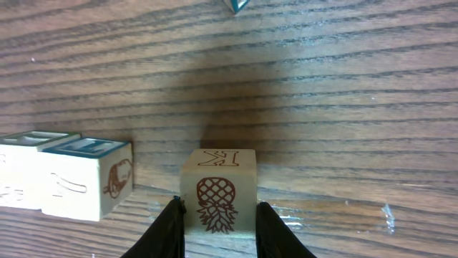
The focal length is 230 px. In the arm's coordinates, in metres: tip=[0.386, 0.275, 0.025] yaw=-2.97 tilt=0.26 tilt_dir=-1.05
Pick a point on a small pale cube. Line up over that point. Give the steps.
Small pale cube: pixel (21, 178)
Where the gripper would land: (226, 213)
Offset right in the picture ≈ -0.093 m
Offset up in the picture ≈ 0.010 m
Picture right, in the arm's axes = (cos(yaw), sin(yaw)) = (cos(-2.97), sin(-2.97)) = (-0.985, -0.171)
Picture up, in the arm's axes = (-sin(yaw), cos(yaw)) = (0.171, -0.985)
Move = offset right × picture right + offset up × picture up = -0.093 × (-0.985, -0.171) + 0.010 × (0.171, -0.985) = (0.093, 0.006) m
Target = tip + move = (0.386, 0.275) + (0.093, 0.006) = (0.479, 0.281) m
Length of the move = √(0.093² + 0.006²) = 0.093 m
Already lined up (within 0.02 m)? 0.093 ≥ 0.02, so no
